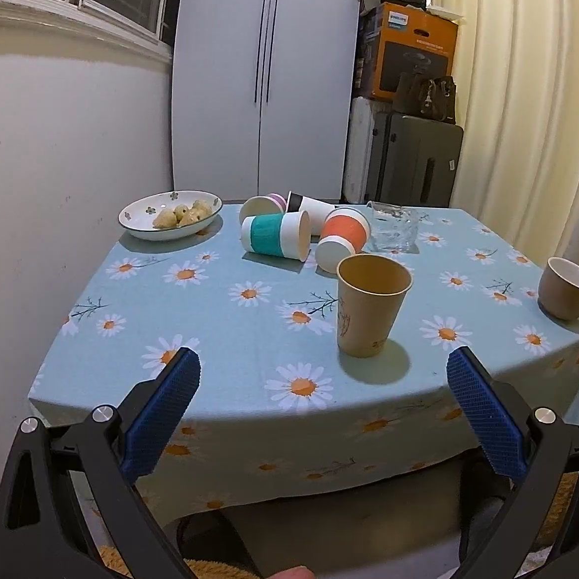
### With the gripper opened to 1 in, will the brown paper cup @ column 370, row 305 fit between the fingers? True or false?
False.

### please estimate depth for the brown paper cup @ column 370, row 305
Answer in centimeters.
26.1

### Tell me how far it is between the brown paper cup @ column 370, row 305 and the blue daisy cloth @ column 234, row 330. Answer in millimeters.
154

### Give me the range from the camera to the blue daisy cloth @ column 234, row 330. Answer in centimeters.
32.0

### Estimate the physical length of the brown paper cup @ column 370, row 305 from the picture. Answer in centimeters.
10.2

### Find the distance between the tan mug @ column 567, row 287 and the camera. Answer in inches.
13.4

